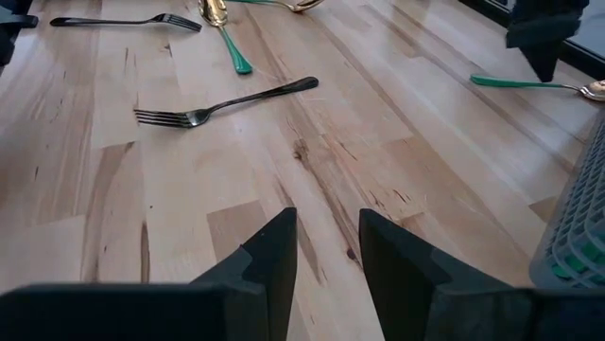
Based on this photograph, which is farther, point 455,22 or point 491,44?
point 455,22

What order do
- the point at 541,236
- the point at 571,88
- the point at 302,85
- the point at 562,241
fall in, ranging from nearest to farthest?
the point at 562,241 < the point at 541,236 < the point at 302,85 < the point at 571,88

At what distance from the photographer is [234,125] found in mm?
315

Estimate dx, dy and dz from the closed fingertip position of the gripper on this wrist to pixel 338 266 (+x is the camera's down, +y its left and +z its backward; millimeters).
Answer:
(52, -17, -113)

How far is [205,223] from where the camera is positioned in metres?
0.239

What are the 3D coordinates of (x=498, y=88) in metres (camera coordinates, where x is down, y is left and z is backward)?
(-0.103, -0.254, -0.392)

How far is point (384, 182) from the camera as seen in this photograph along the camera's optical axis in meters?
0.277

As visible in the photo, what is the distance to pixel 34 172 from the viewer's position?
0.261 metres

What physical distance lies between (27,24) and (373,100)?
0.481m

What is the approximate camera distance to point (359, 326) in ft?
0.645

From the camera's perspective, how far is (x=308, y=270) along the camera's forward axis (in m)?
0.219

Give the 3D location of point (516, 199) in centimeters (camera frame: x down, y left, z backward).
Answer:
(2.7, -19.3, -27.3)

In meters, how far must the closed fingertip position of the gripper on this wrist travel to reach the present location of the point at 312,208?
0.145

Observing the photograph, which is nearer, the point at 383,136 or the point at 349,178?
the point at 349,178

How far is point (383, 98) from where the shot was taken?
36.3 centimetres

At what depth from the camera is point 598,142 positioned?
294 mm

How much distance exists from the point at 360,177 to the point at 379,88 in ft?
0.491

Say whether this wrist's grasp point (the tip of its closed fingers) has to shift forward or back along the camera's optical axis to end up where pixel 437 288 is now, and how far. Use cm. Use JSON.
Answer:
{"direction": "back", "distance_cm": 5.1}

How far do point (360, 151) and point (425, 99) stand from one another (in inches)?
5.02

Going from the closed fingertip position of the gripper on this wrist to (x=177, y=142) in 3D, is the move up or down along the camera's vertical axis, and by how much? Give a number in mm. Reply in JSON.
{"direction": "up", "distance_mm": 44}

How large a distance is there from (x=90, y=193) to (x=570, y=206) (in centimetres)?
38.8

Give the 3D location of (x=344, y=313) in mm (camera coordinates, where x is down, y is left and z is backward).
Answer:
(95, -29, -201)

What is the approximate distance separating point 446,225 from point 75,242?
0.935ft

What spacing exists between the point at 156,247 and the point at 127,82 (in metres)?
0.224

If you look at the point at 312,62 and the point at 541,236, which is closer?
the point at 541,236

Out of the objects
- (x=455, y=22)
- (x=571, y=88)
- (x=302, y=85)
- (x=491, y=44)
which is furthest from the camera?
(x=455, y=22)

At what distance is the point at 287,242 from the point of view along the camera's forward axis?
0.254 ft
